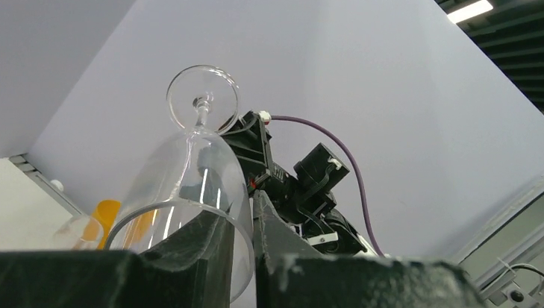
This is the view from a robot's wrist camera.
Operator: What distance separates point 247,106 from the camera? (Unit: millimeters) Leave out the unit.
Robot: 779
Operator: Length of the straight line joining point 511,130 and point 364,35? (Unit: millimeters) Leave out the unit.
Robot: 426
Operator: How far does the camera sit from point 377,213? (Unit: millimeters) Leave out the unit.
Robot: 835
